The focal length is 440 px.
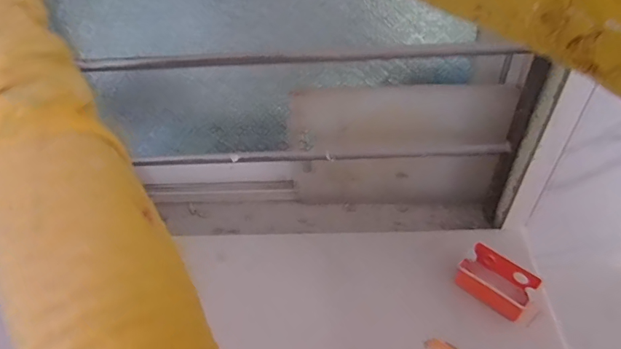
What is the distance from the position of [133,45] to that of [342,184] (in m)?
0.42

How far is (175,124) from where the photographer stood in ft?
2.70

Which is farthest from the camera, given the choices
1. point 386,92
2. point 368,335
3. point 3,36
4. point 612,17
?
point 386,92

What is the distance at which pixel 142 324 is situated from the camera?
0.678 feet

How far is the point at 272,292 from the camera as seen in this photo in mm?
658

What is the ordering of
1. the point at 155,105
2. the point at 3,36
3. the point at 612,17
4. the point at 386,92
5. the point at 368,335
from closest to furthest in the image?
the point at 612,17 → the point at 3,36 → the point at 368,335 → the point at 386,92 → the point at 155,105

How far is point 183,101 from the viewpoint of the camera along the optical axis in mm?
801

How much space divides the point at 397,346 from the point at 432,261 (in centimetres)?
14.6

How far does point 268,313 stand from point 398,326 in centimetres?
18.8

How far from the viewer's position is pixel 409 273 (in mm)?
668

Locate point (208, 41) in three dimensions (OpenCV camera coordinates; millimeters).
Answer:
(-155, -202, 683)

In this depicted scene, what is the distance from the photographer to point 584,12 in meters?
0.18

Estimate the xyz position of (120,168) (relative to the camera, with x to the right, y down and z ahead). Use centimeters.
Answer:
(-9.9, -0.3, 23.3)

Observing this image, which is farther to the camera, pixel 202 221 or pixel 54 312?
pixel 202 221

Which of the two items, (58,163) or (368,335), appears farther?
(368,335)

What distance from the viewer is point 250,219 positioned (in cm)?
85.5

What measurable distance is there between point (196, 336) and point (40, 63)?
0.15 meters

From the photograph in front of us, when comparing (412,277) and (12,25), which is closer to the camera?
(12,25)

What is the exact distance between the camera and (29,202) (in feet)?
0.66

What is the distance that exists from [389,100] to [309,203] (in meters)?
0.27

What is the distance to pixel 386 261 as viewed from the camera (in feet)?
2.21

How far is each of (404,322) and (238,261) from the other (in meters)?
0.28

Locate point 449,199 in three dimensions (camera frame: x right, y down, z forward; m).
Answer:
(0.263, 0.047, 0.835)
